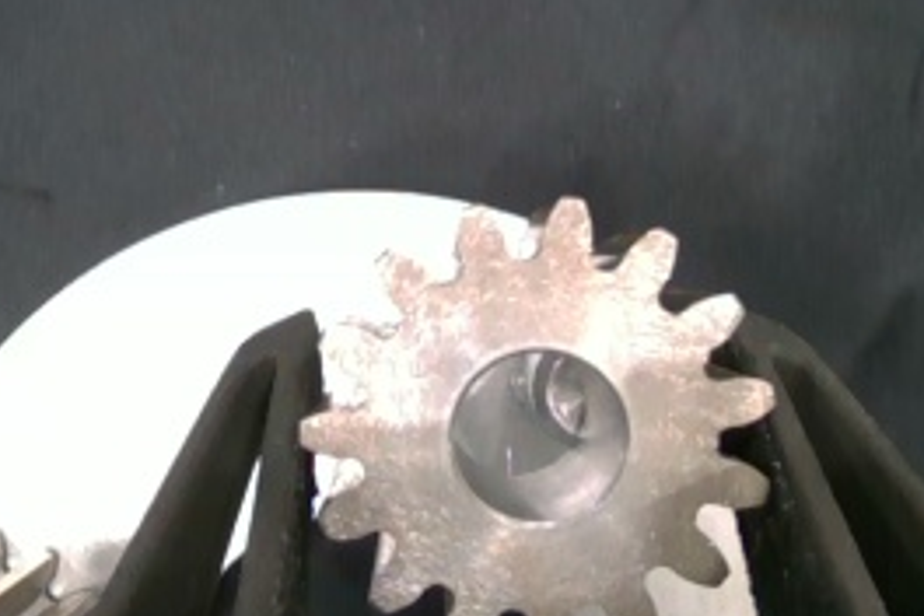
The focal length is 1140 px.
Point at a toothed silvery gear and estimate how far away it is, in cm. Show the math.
Position in the image: (607, 411)
Edge pixels: (448, 590), (660, 232)
Size in pixels = √((660 - 448)² + (590 - 232)²) = 416 px
Actual size ≈ 3.6 cm
Depth = focal length × actual size / size in pixels = 1140 × 3.6 / 416 = 9.9 cm
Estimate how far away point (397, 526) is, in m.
0.100
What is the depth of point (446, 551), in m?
0.100
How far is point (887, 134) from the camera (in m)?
0.154
